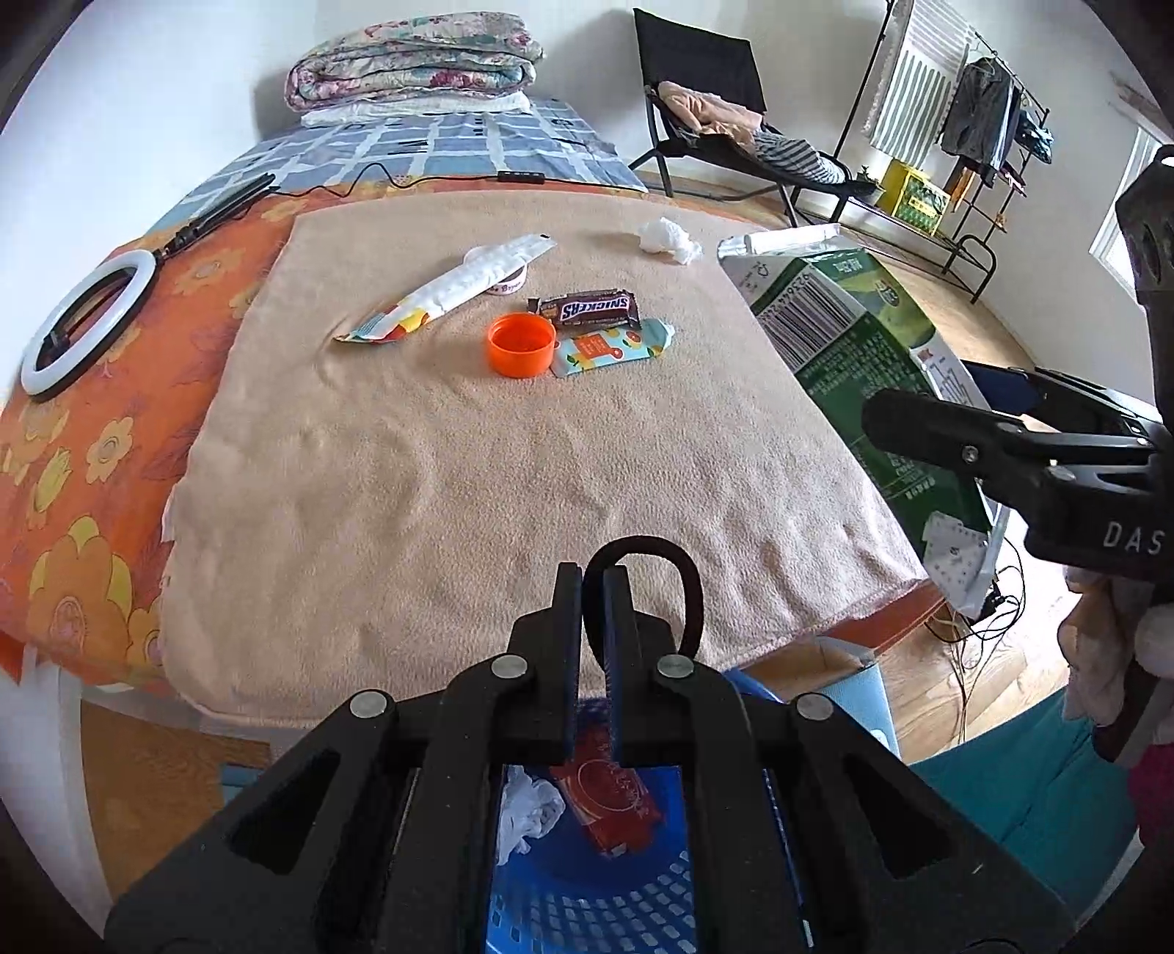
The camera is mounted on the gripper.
Along the camera's viewing axis, the orange cap is two hundred seventy-six millimetres out.
Measured in 3D, the distance from the orange cap near <523, 359> to the tissue near <658, 236> is two hundred forty-seven millimetres.
The range from the camera to the tissue near <658, 236> is four hundred twenty millimetres.
